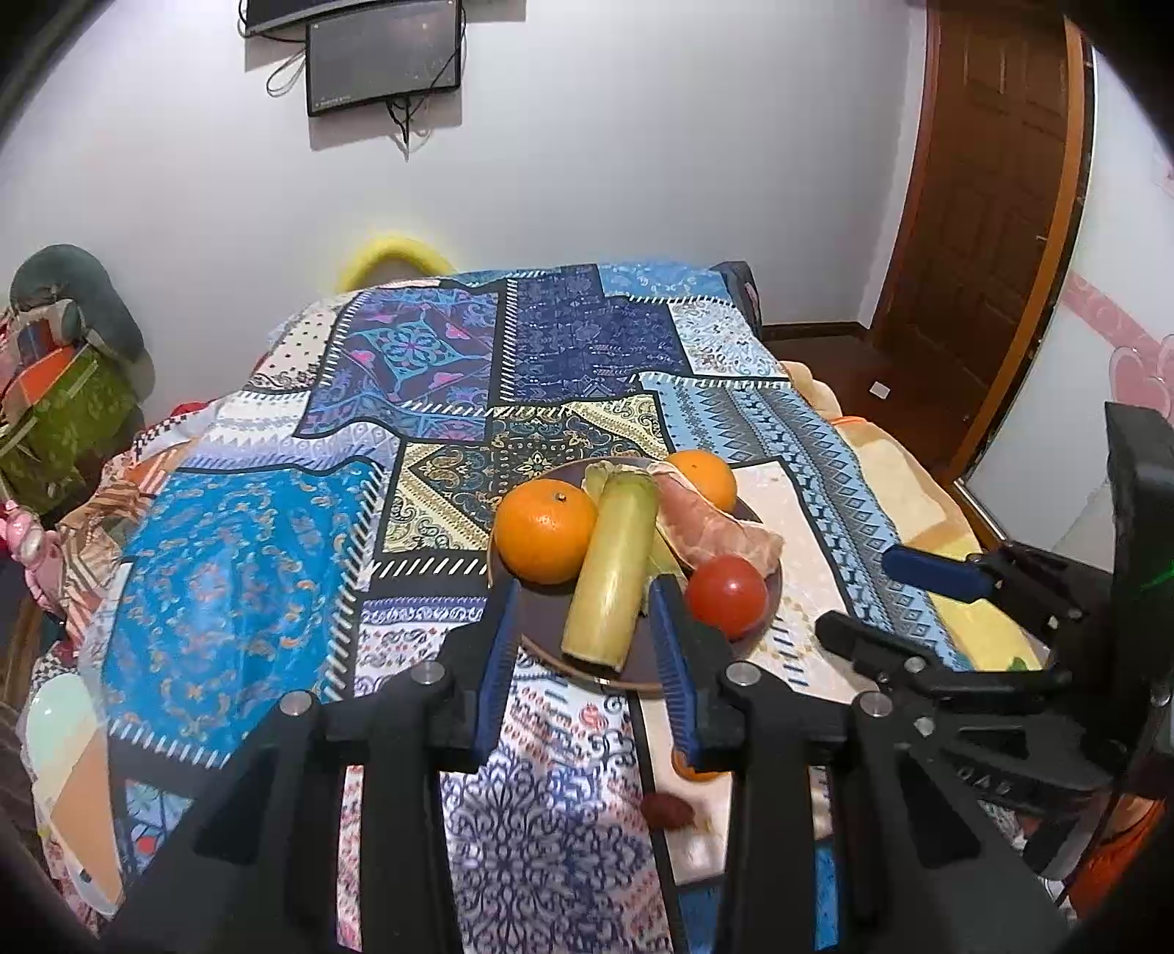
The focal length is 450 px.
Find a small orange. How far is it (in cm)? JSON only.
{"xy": [544, 521], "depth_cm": 25.6}
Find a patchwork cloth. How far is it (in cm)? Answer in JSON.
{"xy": [315, 541], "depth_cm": 28.7}
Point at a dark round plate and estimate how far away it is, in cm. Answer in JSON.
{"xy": [544, 607], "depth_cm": 26.5}
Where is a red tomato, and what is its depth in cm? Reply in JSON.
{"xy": [727, 591], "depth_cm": 23.4}
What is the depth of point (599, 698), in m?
0.233
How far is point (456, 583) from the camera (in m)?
0.278
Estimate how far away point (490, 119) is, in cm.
91.5
